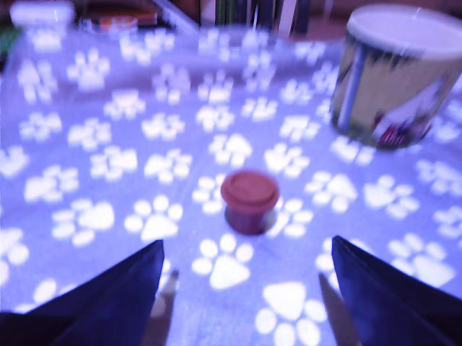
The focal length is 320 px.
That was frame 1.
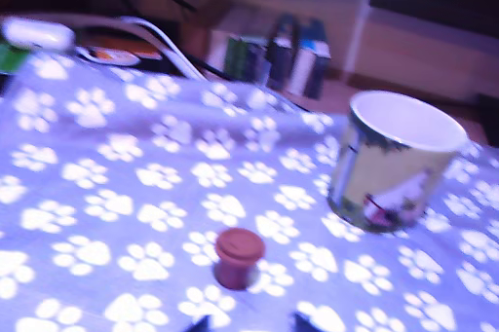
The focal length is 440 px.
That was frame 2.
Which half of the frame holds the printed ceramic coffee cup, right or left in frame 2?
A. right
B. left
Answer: A. right
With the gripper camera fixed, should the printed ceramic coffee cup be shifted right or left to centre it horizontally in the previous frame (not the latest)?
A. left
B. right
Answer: A. left
